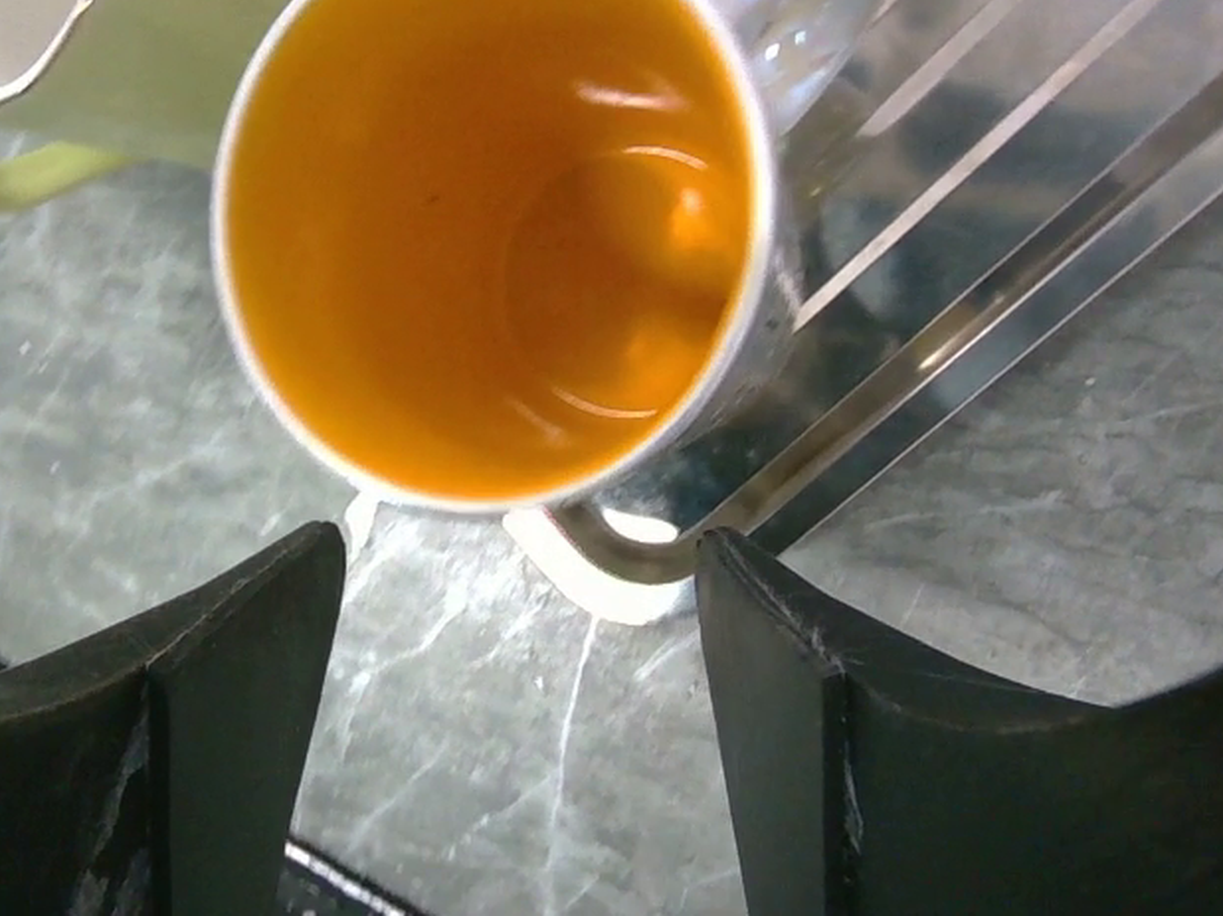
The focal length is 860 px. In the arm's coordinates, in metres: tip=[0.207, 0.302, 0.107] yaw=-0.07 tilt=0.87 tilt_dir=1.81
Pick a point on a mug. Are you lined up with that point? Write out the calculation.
Mug: pixel (90, 56)
Where the gripper would land, going straight down: (652, 487)
Gap right in the picture ≈ -0.079 m
Gap up in the picture ≈ 0.089 m
Picture right, in the arm's axes = (cos(yaw), sin(yaw)) = (cos(-0.07), sin(-0.07)) = (0.998, -0.070)
Picture up, in the arm's axes = (-sin(yaw), cos(yaw)) = (0.070, 0.998)
Move = gap right × picture right + gap up × picture up = -0.079 × (0.998, -0.070) + 0.089 × (0.070, 0.998) = (-0.073, 0.094) m
Target = tip + move = (0.207, 0.302) + (-0.073, 0.094) = (0.134, 0.396) m
Length of the move = √((-0.073)² + 0.094²) = 0.119 m
Lined up (within 0.02 m)? 0.119 ≥ 0.02, so no
